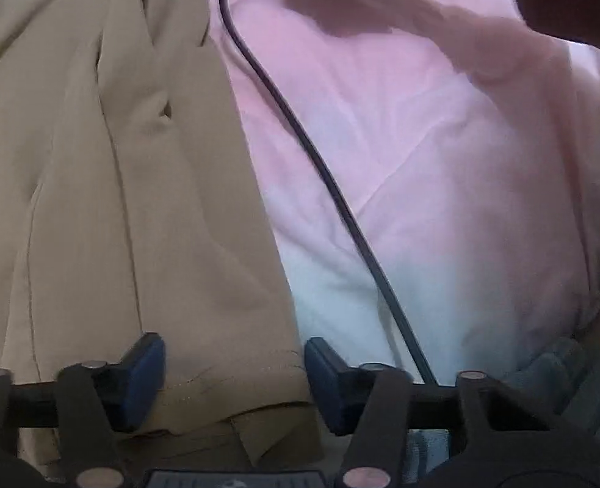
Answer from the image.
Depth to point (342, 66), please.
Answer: Roughly 23.5 cm
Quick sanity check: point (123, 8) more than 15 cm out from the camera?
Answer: Yes
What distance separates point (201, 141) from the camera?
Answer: Roughly 19.4 cm
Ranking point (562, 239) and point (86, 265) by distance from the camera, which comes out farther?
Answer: Point (562, 239)
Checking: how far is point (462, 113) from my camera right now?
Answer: Roughly 21.9 cm
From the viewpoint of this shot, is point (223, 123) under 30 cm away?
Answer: Yes
